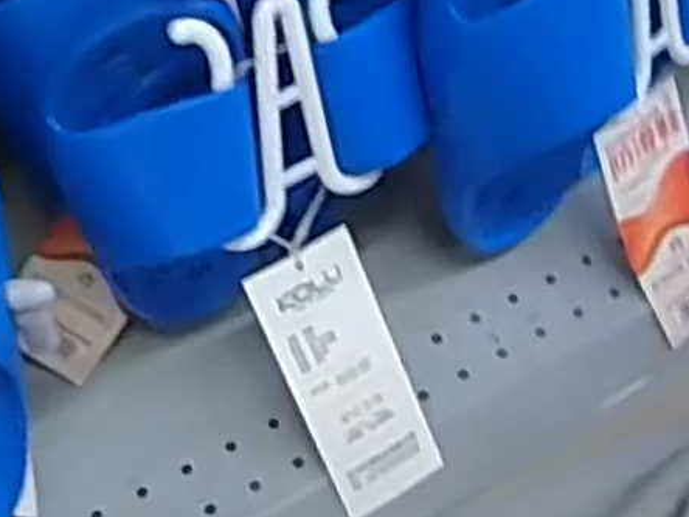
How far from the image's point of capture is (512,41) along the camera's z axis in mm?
540

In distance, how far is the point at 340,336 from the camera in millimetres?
583

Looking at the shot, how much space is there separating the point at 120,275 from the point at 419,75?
0.17m

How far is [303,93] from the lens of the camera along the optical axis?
49.6 cm

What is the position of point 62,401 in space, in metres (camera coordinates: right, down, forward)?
(-0.150, 0.076, 0.621)

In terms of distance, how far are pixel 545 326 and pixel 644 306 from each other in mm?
60

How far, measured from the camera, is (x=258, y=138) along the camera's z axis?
1.626 feet

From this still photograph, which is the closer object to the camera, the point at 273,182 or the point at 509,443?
the point at 273,182

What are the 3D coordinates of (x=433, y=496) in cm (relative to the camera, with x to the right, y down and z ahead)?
(4.7, 12.5, 62.1)

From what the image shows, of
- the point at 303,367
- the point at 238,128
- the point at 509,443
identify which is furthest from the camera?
the point at 509,443

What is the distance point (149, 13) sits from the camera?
46.2cm

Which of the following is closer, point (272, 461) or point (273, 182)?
point (273, 182)

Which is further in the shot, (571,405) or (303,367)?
(571,405)

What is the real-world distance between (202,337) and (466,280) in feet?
0.49

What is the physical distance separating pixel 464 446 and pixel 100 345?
0.20 m

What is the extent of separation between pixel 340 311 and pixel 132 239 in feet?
0.39

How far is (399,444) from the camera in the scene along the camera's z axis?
0.61 meters

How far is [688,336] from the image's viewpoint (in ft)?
2.22

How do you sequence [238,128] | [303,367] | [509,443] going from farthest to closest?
[509,443] > [303,367] > [238,128]

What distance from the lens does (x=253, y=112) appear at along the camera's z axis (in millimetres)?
488

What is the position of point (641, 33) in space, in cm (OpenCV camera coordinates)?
(13.7, -10.4, 55.7)

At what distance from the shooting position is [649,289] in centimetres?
66.7

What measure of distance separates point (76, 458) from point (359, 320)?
0.534 feet
